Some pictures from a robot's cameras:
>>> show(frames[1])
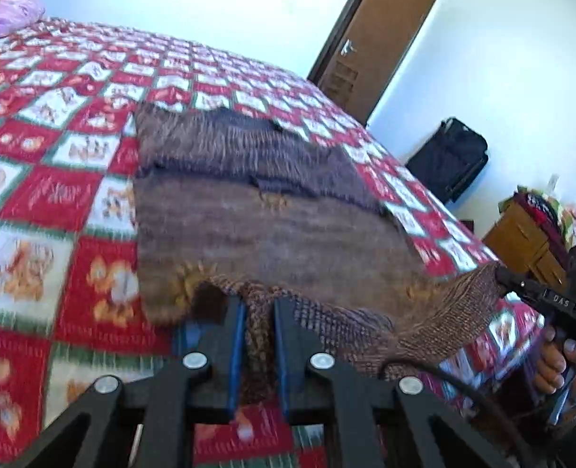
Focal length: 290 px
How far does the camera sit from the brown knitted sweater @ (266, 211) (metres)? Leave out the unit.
0.32

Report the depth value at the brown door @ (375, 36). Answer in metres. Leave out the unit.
2.14

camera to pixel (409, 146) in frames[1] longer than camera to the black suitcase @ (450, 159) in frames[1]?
Yes

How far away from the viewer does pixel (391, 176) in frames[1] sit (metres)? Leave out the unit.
0.71

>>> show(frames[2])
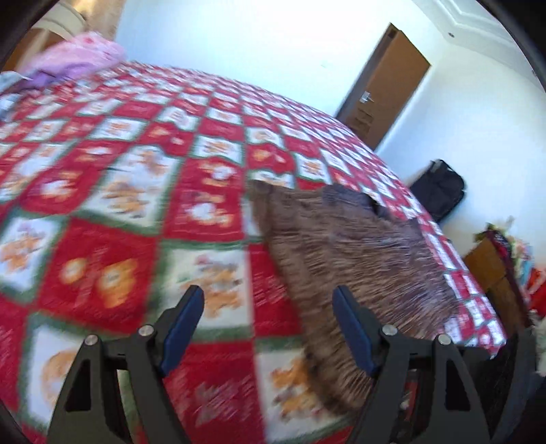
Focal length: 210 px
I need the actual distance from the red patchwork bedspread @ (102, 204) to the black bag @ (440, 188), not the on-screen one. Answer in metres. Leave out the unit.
2.41

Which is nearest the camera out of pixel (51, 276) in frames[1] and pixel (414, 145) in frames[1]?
pixel (51, 276) in frames[1]

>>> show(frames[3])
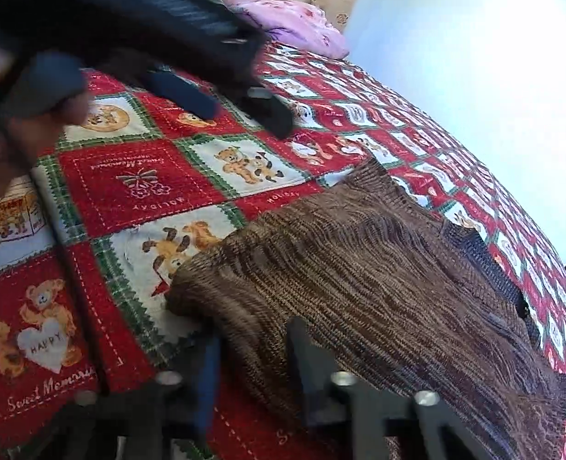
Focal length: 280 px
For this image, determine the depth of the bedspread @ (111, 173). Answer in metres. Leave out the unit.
0.16

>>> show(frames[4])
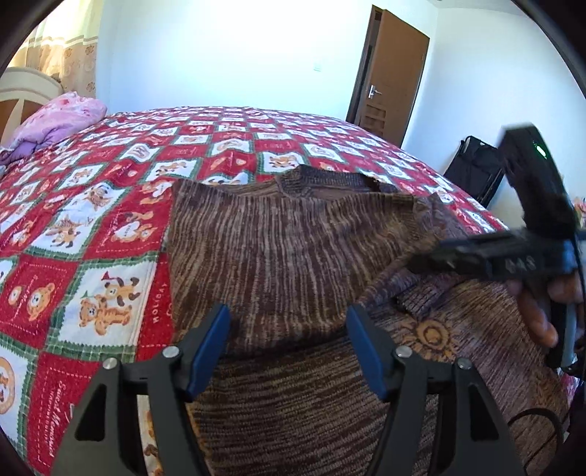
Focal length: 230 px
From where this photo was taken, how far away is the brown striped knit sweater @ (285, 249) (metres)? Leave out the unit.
0.17

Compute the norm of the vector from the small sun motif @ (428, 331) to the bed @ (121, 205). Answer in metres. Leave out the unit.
0.33

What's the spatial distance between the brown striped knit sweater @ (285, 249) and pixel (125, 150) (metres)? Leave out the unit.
0.42

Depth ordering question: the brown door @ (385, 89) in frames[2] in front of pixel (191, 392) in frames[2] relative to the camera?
No

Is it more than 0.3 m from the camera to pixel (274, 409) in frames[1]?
No

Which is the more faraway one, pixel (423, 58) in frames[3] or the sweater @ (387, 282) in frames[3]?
pixel (423, 58) in frames[3]

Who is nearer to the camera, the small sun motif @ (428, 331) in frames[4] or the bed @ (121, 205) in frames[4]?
small sun motif

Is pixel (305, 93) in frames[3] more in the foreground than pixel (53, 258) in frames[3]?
No

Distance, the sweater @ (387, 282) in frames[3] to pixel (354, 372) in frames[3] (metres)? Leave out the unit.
0.06

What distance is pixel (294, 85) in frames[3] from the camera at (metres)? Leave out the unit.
0.48

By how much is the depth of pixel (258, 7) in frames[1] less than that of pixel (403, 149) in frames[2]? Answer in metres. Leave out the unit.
0.31

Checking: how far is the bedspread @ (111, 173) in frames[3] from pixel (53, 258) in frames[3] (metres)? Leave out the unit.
0.07

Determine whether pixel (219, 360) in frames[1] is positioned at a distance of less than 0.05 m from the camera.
No

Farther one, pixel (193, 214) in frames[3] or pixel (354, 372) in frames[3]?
pixel (193, 214) in frames[3]

